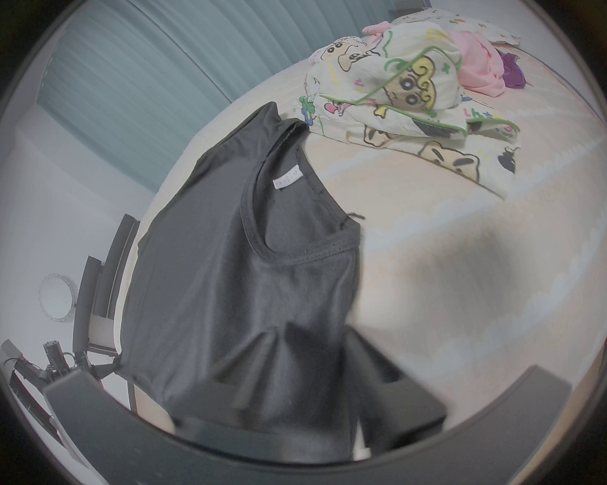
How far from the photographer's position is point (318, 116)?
0.488ft

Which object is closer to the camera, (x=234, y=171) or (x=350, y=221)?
(x=350, y=221)

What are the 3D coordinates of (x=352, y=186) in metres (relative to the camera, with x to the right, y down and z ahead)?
(0.039, -0.045, 0.124)

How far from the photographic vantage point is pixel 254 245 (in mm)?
148

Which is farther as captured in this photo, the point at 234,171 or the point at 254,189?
the point at 234,171

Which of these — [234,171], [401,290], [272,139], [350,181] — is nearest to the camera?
[401,290]

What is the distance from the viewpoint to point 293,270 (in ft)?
0.451

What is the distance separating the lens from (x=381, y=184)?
0.112 meters

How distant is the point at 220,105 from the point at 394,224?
1736 mm

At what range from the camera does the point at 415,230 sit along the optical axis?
89mm

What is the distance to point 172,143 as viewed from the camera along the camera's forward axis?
129.3cm

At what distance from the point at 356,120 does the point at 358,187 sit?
0.066m

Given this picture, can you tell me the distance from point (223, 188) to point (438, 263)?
0.310 meters

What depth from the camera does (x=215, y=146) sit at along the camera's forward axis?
265mm

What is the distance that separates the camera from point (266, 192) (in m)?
0.154

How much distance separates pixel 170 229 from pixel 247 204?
338 mm

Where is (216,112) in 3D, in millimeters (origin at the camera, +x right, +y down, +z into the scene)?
(-785, -1180, 1129)

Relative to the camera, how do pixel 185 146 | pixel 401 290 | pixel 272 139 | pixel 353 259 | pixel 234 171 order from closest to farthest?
pixel 401 290
pixel 353 259
pixel 272 139
pixel 234 171
pixel 185 146

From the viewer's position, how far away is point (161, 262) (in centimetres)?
29.4

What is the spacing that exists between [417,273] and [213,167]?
1.139ft

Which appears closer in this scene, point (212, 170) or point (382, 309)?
point (382, 309)

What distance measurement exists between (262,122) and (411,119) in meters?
0.226

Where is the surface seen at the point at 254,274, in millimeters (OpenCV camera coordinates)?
(-47, 31, 154)
